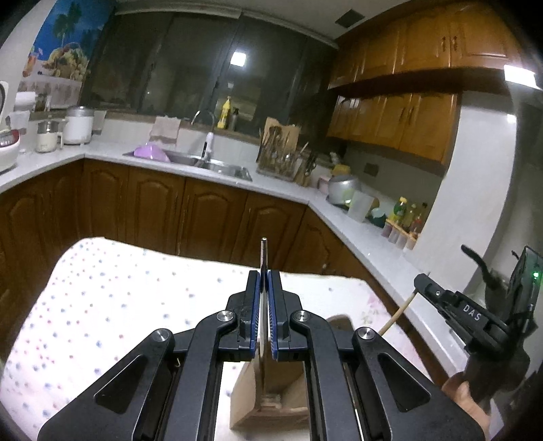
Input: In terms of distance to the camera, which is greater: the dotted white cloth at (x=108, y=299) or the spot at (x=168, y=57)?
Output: The spot at (x=168, y=57).
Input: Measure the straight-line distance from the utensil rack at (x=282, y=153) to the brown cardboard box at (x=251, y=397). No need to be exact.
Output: 150 cm.
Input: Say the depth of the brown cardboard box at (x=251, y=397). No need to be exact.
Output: 13 cm.
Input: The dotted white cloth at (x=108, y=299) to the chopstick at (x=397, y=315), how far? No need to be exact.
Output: 44 cm.
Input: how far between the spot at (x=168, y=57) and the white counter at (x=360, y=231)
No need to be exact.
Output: 203 cm.
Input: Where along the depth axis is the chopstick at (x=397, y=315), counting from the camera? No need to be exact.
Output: 18 cm.
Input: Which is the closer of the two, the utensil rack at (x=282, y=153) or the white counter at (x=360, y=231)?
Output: The white counter.
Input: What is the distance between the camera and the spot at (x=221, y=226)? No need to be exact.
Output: 122 cm.
